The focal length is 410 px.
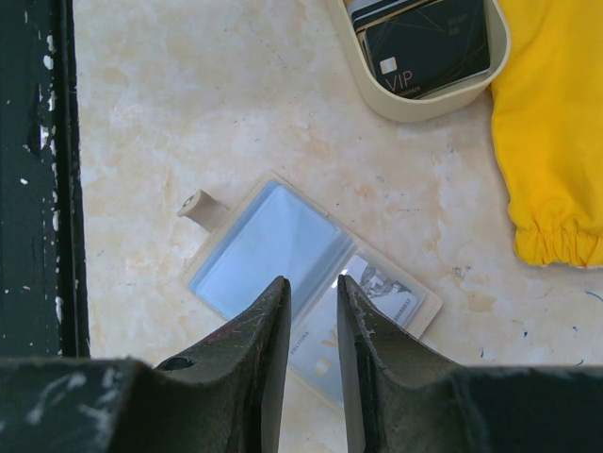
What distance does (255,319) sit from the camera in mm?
102

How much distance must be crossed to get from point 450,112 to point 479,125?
0.023 meters

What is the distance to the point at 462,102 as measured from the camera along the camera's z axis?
278 mm

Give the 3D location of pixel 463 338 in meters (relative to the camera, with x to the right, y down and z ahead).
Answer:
(0.113, 0.078, 0.278)

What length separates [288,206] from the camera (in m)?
0.288

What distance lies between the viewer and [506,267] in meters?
0.283

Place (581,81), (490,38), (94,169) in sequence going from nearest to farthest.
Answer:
(581,81), (490,38), (94,169)

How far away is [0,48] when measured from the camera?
326 millimetres

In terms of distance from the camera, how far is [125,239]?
0.302 meters

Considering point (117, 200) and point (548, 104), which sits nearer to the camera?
point (548, 104)

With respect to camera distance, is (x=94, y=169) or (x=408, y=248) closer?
(x=408, y=248)

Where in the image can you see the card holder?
(273, 241)

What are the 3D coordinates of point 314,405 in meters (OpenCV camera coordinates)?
(0.009, 0.122, 0.278)

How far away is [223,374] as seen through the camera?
0.215 feet

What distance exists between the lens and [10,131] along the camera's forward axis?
0.317 meters

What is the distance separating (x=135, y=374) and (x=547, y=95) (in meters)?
0.317

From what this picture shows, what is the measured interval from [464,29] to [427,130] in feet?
0.235

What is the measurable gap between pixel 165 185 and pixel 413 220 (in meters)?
0.184
